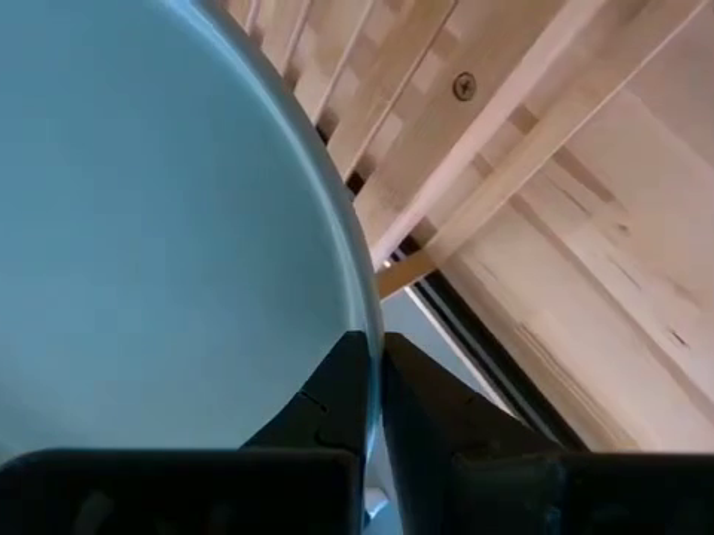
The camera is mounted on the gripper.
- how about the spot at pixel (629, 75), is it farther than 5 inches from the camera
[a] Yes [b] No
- a
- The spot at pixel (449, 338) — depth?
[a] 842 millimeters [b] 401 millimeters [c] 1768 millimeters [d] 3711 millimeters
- b
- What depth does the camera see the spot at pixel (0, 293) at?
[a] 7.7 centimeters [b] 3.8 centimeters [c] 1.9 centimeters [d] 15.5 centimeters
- d
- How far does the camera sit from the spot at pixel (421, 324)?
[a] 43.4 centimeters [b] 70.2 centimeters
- a
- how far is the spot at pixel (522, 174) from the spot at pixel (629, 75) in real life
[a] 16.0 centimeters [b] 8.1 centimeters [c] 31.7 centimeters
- b
